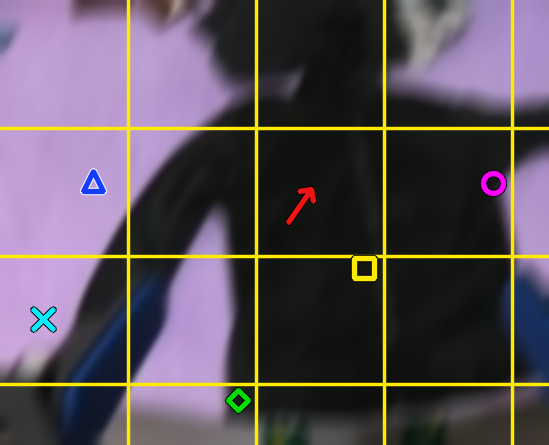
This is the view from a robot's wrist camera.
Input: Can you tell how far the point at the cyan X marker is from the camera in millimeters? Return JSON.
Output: {"result_mm": 712}
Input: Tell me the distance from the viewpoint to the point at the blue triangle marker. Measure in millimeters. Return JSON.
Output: {"result_mm": 818}
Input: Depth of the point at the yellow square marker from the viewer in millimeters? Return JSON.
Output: {"result_mm": 709}
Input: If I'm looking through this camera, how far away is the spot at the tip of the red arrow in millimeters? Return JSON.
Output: {"result_mm": 769}
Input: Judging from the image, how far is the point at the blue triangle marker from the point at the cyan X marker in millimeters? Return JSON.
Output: {"result_mm": 301}
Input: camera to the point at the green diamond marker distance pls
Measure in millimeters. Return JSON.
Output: {"result_mm": 654}
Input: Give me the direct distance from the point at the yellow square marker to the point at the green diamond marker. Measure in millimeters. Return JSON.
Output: {"result_mm": 314}
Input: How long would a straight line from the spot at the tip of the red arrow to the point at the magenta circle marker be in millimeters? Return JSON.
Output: {"result_mm": 358}
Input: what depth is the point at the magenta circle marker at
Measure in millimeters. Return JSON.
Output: {"result_mm": 732}
